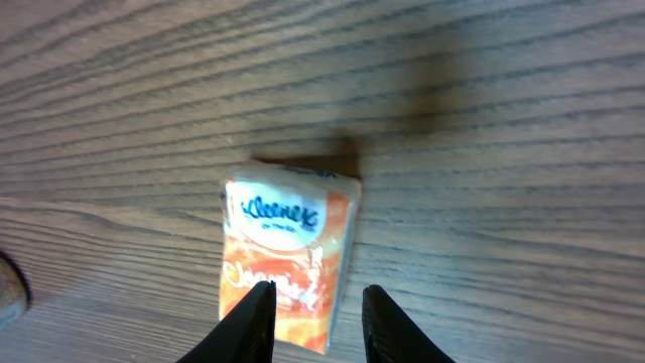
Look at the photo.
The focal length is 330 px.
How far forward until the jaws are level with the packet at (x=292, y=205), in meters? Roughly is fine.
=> 0.03
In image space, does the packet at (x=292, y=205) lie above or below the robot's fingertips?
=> above
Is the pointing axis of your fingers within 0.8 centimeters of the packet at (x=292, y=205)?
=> no
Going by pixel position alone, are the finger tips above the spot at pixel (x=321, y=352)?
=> yes
